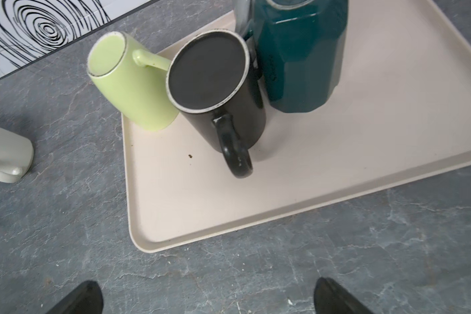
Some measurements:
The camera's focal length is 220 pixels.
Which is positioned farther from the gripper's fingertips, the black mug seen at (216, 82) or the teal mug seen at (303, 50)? teal mug
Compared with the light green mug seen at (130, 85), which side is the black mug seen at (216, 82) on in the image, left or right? right
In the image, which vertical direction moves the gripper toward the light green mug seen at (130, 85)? up
